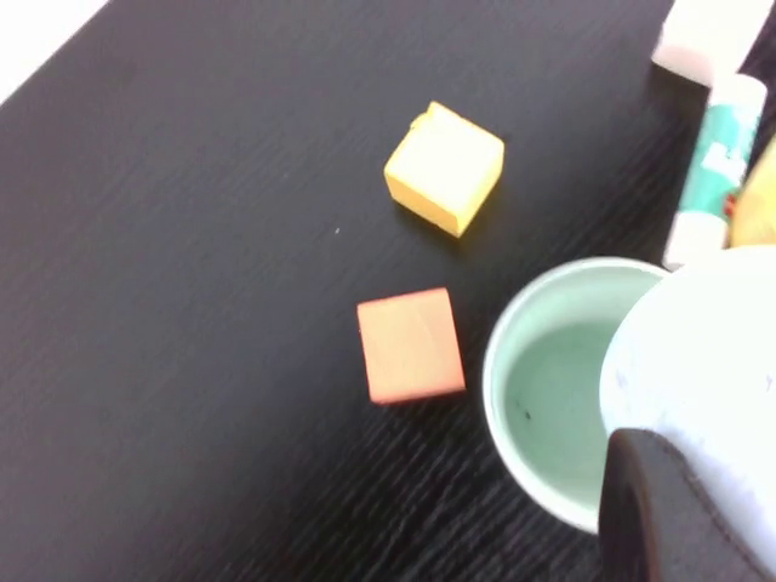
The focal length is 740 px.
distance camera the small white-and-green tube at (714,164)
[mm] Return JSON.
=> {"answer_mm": 303}
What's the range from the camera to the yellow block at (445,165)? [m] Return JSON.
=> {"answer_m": 0.311}
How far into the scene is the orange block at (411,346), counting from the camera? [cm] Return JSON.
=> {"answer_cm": 29.1}
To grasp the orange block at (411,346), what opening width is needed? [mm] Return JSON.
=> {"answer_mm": 38}
